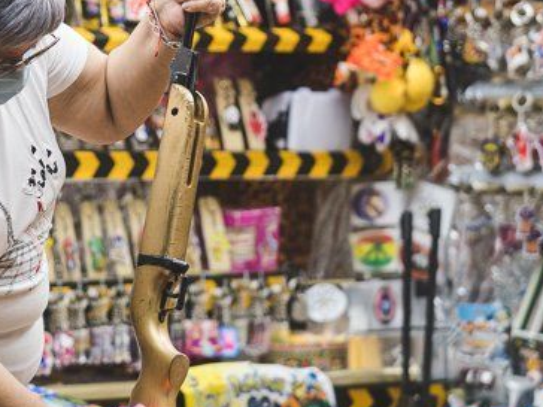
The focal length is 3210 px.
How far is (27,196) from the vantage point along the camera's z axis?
5001 mm

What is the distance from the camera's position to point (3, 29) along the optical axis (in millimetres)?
4618

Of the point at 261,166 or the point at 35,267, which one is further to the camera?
the point at 261,166

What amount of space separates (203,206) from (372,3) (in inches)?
34.2

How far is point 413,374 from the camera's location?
34.0 feet

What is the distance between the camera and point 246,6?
10.3 meters

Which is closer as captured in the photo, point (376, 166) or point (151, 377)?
point (151, 377)

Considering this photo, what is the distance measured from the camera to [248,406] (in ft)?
29.7

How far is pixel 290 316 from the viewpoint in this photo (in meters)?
10.5

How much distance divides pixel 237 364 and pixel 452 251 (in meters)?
1.50

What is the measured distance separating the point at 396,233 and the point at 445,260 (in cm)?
22

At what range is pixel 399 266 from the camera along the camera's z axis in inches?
419

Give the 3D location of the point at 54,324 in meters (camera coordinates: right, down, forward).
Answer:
(-0.65, 0.36, 9.67)

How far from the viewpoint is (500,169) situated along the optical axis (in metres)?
10.2

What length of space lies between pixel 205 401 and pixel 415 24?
6.51ft

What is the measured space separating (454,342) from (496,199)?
486 millimetres

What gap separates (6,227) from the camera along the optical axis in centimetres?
495

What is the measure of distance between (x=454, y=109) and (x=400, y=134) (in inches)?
7.5

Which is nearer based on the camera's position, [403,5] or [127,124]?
[127,124]

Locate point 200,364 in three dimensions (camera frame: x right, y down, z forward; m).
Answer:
(-0.22, 0.50, 9.99)

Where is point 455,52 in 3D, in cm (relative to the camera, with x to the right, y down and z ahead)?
(59, -48, 1024)
